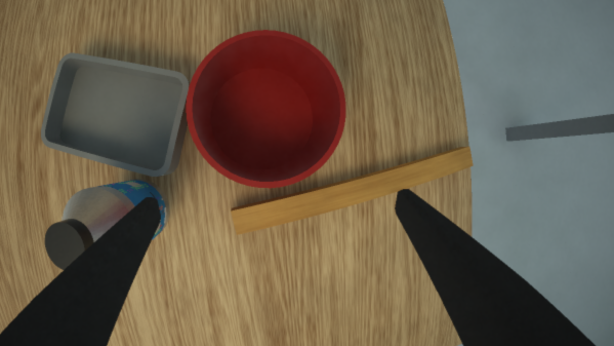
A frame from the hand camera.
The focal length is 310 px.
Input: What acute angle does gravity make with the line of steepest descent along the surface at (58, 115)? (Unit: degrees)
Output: 1
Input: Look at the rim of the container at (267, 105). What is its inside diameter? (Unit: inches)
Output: 5
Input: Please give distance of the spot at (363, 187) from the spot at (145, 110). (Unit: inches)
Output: 9
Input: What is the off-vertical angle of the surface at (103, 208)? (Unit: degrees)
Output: 31
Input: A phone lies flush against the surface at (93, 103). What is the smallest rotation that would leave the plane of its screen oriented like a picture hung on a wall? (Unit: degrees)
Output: 90
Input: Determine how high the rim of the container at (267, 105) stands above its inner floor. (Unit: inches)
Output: 3
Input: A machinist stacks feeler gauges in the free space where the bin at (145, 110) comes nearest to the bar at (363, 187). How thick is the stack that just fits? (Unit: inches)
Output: 3
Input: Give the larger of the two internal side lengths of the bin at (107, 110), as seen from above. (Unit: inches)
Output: 5
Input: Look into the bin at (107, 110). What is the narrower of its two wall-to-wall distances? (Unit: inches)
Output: 3
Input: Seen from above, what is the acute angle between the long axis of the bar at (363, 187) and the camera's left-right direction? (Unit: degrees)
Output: 13
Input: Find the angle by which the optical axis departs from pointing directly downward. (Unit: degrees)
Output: 12
